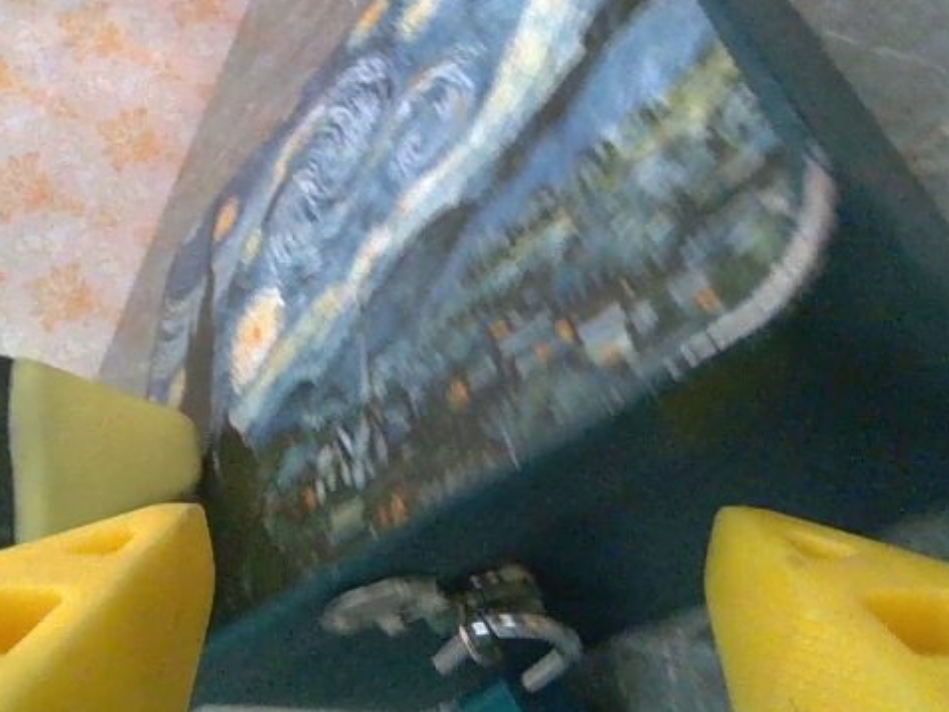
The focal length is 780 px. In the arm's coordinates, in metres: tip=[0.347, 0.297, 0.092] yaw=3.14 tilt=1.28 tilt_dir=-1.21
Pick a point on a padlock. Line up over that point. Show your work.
Padlock: at (516, 699)
Spot straight below the gripper: (479, 546)
Gap right in the image ≈ -0.046 m (measured in the arm's xy plane; from this camera angle, the point appears right of the landing spot)
Gap up in the image ≈ -0.007 m
Image right, in the arm's axes = (cos(yaw), sin(yaw)) = (cos(3.14), sin(3.14)) = (-1.000, 0.002)
Image up, in the arm's axes = (-sin(yaw), cos(yaw)) = (-0.002, -1.000)
Move = gap right * image right + gap up * image up = -0.046 * (-1.000, 0.002) + (-0.007) * (-0.002, -1.000) = (0.046, 0.007) m
Goal = tip + move = (0.347, 0.297) + (0.046, 0.007) = (0.393, 0.304) m
Distance to move = sqrt(0.046^2 + 0.007^2) = 0.047 m
Lined up to begin with (within 0.02 m)? 0.047 >= 0.02, so no
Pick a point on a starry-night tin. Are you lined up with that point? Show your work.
Starry-night tin: at (512, 178)
Spot straight below the gripper: (479, 546)
Gap right in the image ≈ 0.015 m
Gap up in the image ≈ 0.047 m
Image right, in the arm's axes = (cos(yaw), sin(yaw)) = (cos(3.14), sin(3.14)) = (-1.000, 0.002)
Image up, in the arm's axes = (-sin(yaw), cos(yaw)) = (-0.002, -1.000)
Move = gap right * image right + gap up * image up = 0.015 * (-1.000, 0.002) + 0.047 * (-0.002, -1.000) = (-0.015, -0.047) m
Goal = tip + move = (0.347, 0.297) + (-0.015, -0.047) = (0.332, 0.250) m
Distance to move = sqrt((-0.015)^2 + (-0.047)^2) = 0.049 m
Lined up (within 0.02 m)? 0.049 >= 0.02, so no
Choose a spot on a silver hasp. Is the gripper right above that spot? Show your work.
Silver hasp: at (412, 599)
Spot straight below the gripper: (479, 546)
Gap right in the image ≈ -0.025 m
Gap up in the image ≈ 0.000 m
Image right, in the arm's axes = (cos(yaw), sin(yaw)) = (cos(3.14), sin(3.14)) = (-1.000, 0.002)
Image up, in the arm's axes = (-sin(yaw), cos(yaw)) = (-0.002, -1.000)
Move = gap right * image right + gap up * image up = -0.025 * (-1.000, 0.002) + 0.000 * (-0.002, -1.000) = (0.025, 0.000) m
Goal = tip + move = (0.347, 0.297) + (0.025, 0.000) = (0.372, 0.297) m
Distance to move = sqrt(0.025^2 + 0.000^2) = 0.025 m
Lined up (within 0.02 m)? 0.025 >= 0.02, so no
